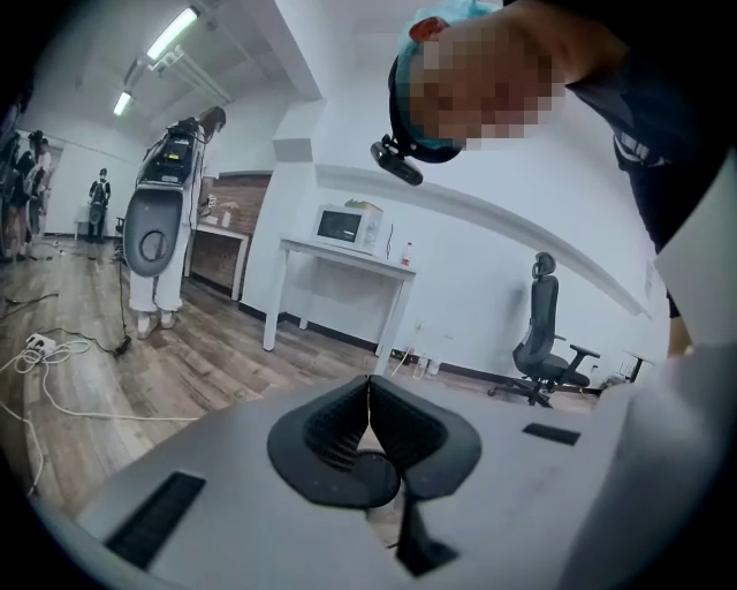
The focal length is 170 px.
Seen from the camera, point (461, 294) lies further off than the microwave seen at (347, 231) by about 0.39 metres.
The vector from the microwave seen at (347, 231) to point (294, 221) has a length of 0.68 metres.
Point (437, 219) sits 1.35 metres from the camera.
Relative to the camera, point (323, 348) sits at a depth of 1.35 metres.
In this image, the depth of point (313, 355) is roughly 1.21 metres.
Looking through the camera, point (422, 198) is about 1.35 metres away.
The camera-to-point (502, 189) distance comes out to 1.10 metres.
